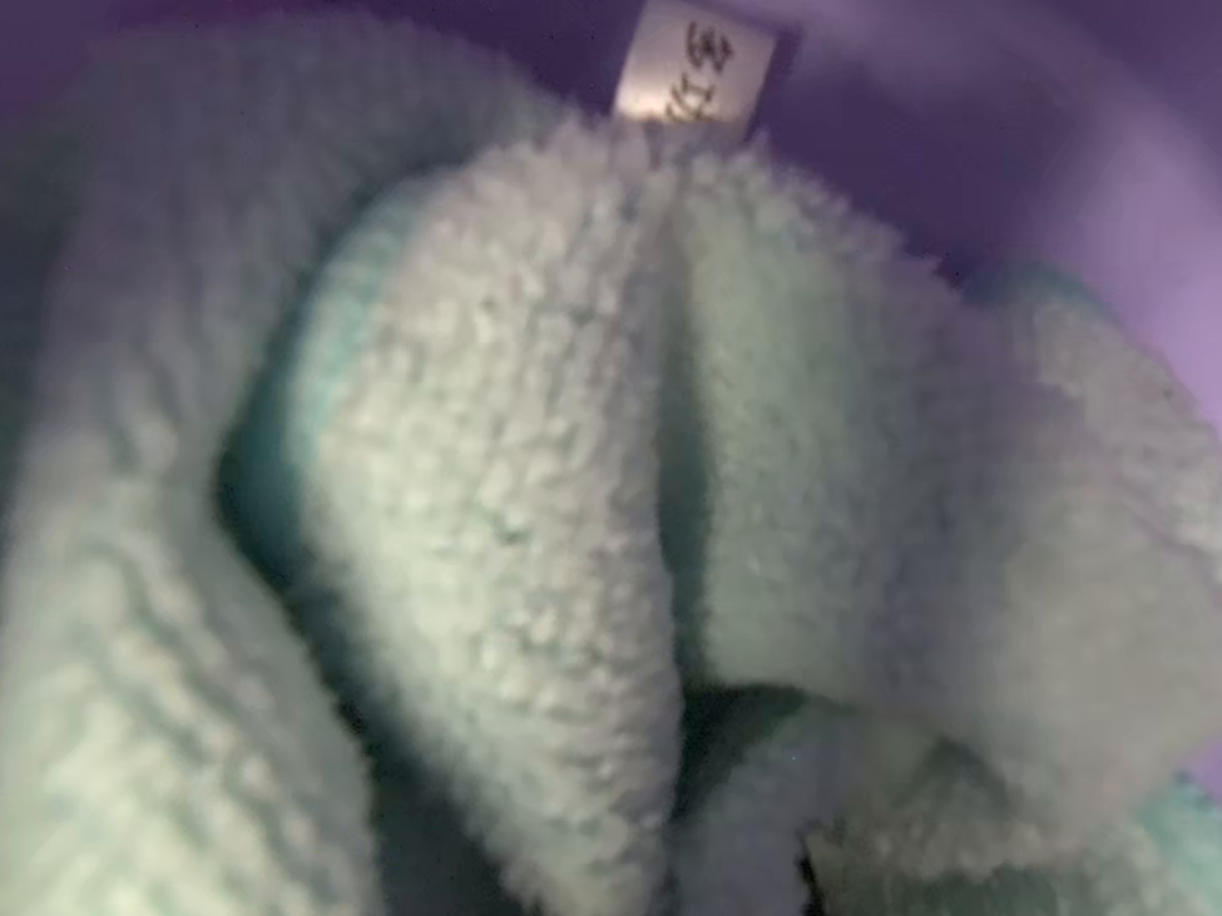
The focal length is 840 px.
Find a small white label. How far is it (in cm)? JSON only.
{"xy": [701, 58], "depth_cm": 9.0}
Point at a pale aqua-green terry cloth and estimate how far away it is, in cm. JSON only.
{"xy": [559, 554], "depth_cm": 6.2}
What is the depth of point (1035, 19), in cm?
9.6
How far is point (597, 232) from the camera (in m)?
0.064
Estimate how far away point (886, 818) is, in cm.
8.9
